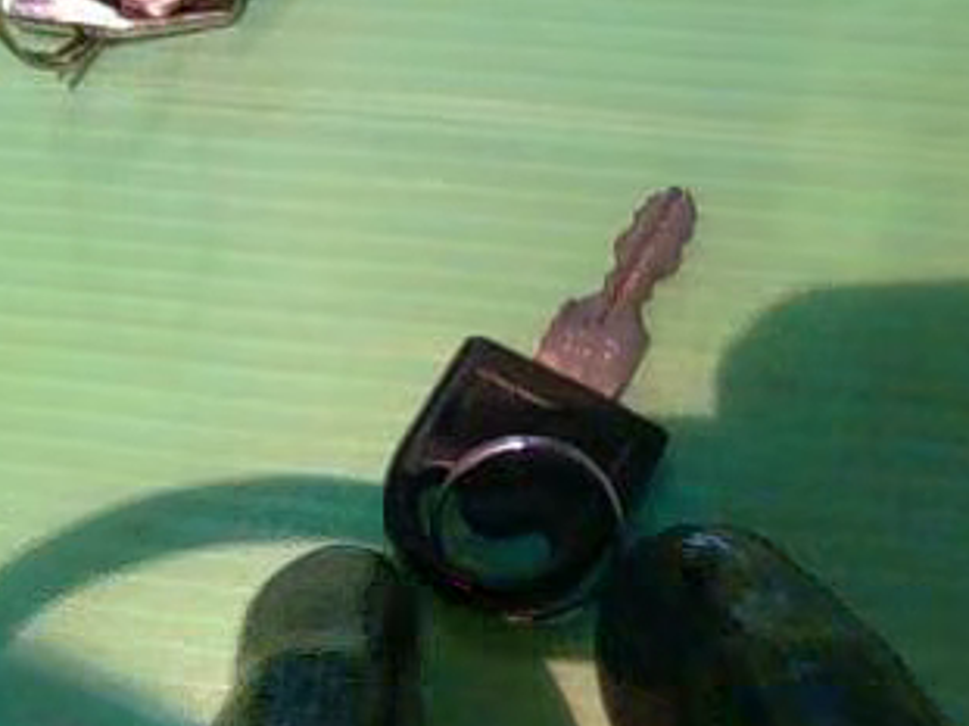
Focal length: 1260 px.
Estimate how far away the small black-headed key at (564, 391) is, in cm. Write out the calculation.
Actual size ~ 4.1 cm
Opposite edges: (452, 593), (678, 187)
Size in the image = sqrt((678 - 452)**2 + (593 - 187)**2) = 465 px
Distance = focal length * actual size / size in the image = 1260 * 4.1 / 465 = 11.1 cm
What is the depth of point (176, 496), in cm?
11.2
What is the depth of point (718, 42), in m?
0.114
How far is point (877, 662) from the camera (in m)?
0.083
